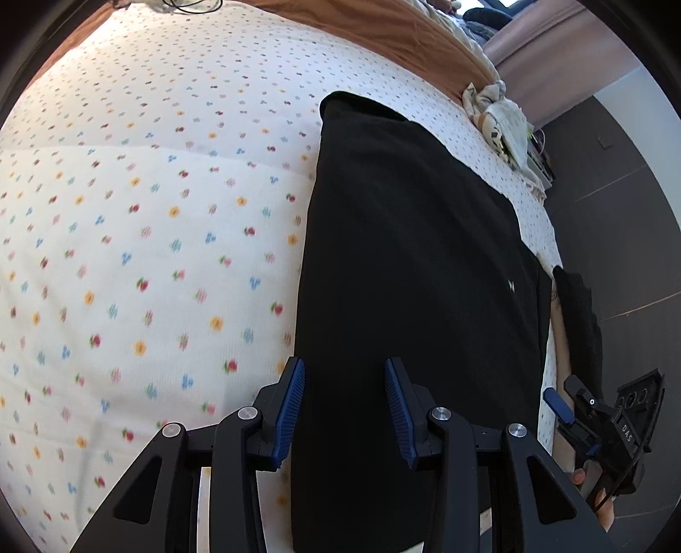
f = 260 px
(1) The surface at <302, 246> is how far from the surface at <309, 392>?
Solution: 0.10 metres.
(2) How much distance separates the camera from the surface at <138, 222>?
Solution: 0.13 metres.
(3) Estimate depth: the surface at <235, 164>.
Solution: 0.17 metres.
(4) How much farther than the surface at <309, 392> is the surface at <209, 209> from the camera?
Solution: 0.03 metres.
(5) In this picture, how far from the camera is the surface at <302, 246>?
Solution: 0.18 metres.
(6) Find the distance between the surface at <418, 496> and the camera.
Solution: 0.12 metres.
(7) I'd like the distance from the camera to the surface at <313, 314>.
Solution: 0.14 metres.
(8) Can you measure the surface at <138, 222> to the surface at <313, 314>?
Solution: 0.13 metres.
